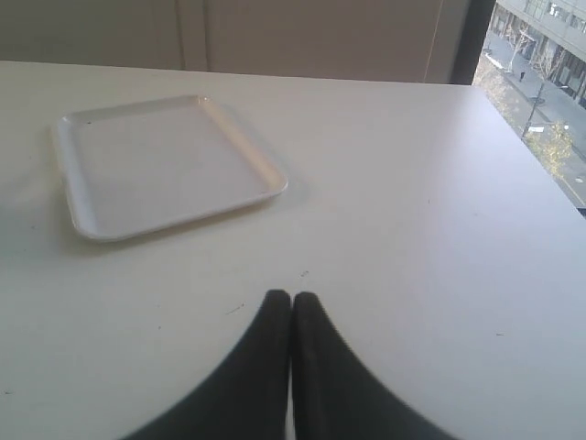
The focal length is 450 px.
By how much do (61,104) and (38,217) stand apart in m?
0.251

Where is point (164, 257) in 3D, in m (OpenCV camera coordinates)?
(-0.105, 0.047, 0.371)

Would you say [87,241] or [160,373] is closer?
[160,373]

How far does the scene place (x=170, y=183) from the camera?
453mm

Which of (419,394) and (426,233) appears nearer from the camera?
(419,394)

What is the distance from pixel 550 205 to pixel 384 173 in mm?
162

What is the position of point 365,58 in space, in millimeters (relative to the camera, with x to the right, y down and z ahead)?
(122, -235, 751)

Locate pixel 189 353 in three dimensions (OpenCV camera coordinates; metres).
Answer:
(-0.067, 0.100, 0.297)

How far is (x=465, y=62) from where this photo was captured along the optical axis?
2.538ft

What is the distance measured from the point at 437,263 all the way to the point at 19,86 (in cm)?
61.9

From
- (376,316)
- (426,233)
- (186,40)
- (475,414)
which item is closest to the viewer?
(475,414)

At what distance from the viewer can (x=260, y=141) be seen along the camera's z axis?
0.535 meters

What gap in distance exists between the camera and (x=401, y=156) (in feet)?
1.691

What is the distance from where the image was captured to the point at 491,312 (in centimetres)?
33.2

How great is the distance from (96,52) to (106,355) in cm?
57.5

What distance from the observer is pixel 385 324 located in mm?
320

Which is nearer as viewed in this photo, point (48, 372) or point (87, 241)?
point (48, 372)

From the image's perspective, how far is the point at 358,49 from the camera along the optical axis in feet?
2.433

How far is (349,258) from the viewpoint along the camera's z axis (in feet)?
1.229

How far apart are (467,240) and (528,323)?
9.1 cm

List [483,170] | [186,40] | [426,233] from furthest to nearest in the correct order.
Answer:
[186,40], [483,170], [426,233]

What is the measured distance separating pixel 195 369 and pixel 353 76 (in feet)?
1.968

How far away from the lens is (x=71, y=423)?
0.847 feet
